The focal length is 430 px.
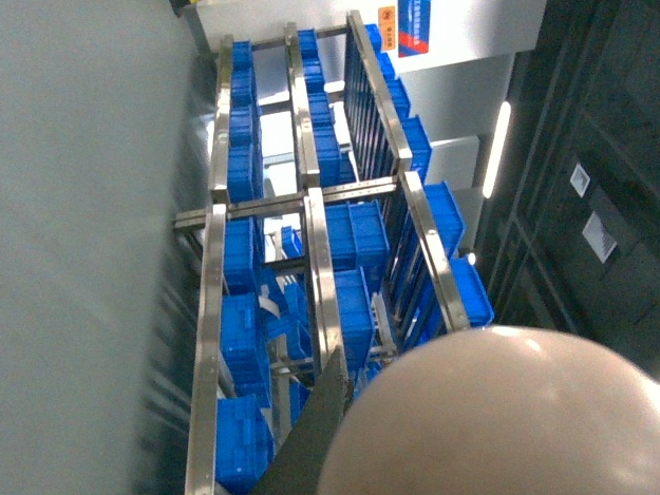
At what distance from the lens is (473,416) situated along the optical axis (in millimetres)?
69

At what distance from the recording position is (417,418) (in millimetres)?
72

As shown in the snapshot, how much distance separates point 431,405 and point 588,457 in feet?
0.079

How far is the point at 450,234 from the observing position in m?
2.189

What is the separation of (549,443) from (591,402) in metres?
0.011

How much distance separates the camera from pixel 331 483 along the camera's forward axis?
0.074 metres

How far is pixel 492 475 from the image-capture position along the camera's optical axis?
0.062 meters

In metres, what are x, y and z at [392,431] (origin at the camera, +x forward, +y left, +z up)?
(0.073, -0.011, -0.032)

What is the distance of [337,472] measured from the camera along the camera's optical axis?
0.074 metres

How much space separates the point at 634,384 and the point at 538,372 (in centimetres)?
1.6

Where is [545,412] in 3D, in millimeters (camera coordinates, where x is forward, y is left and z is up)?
(66, -35, -26)

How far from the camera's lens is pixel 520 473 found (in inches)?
2.42

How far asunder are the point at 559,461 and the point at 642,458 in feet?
0.038

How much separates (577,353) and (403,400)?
0.032 m

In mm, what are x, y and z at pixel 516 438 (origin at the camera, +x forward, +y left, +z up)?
(64, -29, -30)

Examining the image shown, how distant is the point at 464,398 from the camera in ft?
0.235

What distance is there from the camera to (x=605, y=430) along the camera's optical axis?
0.063m
